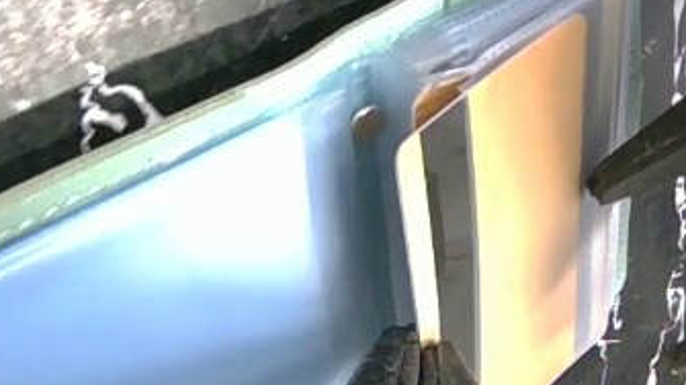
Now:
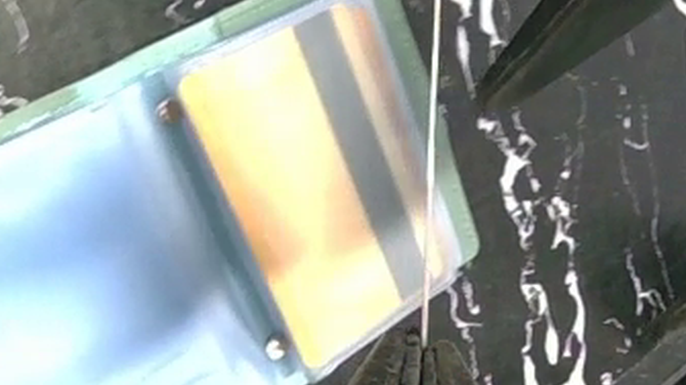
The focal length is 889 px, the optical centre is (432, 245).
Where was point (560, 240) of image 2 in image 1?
out of view
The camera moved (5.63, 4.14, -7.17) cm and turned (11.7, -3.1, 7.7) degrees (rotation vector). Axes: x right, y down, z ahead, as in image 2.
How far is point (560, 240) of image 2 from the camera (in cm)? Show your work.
Same point in image 1: out of view, so can't triangulate
Estimated depth: about 33.9 cm
